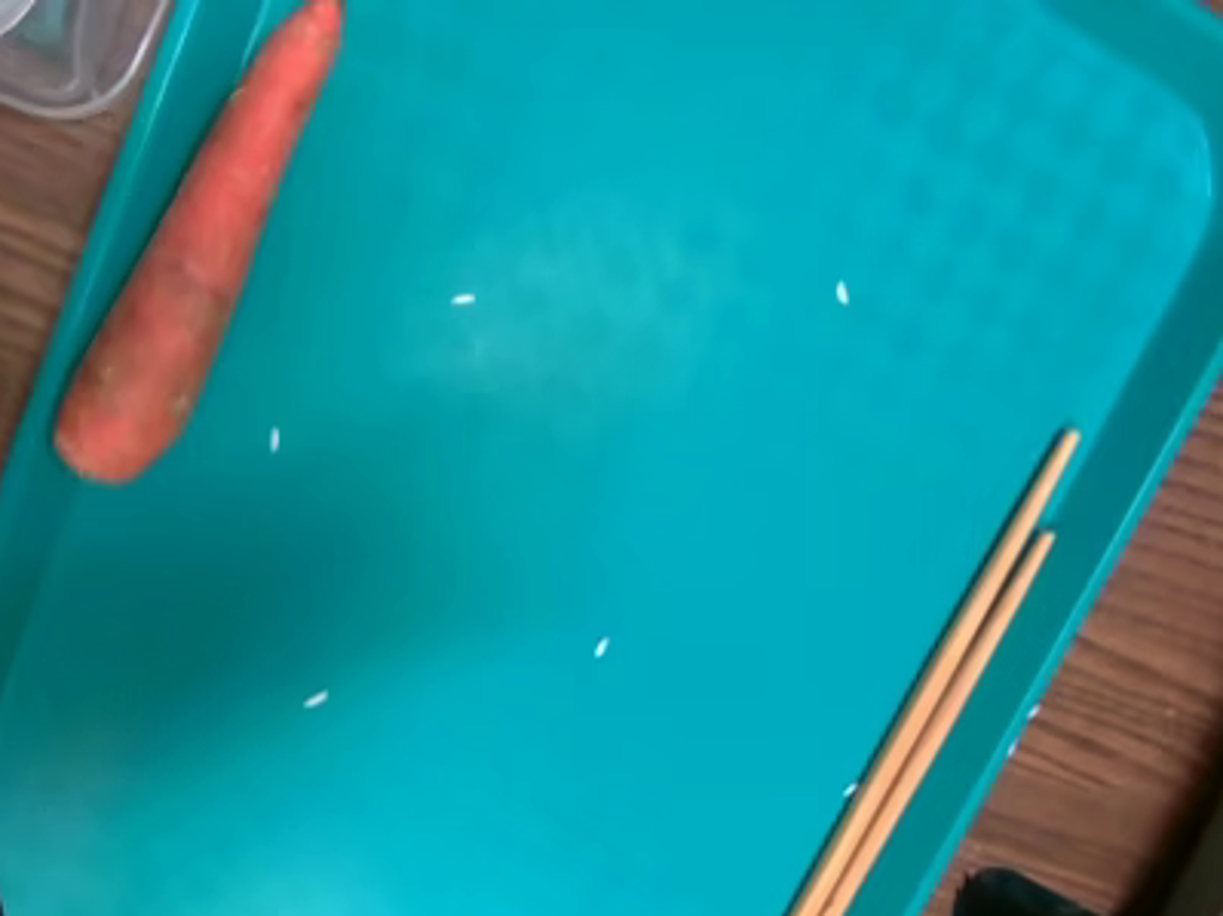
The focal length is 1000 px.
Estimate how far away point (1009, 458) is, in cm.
30.2
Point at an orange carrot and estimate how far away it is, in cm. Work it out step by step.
Position in the image: (139, 384)
Edge pixels: (163, 217), (250, 255)
Size in pixels = √((250 − 163)² + (255 − 217)²) = 95 px
Real size ≈ 2.2 cm
Depth = focal length × real size ÷ size in pixels = 1000 × 2.2 ÷ 95 = 23.2 cm
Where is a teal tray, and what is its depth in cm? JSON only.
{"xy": [424, 889], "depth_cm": 30.6}
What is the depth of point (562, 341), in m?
0.27
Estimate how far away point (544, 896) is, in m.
0.31
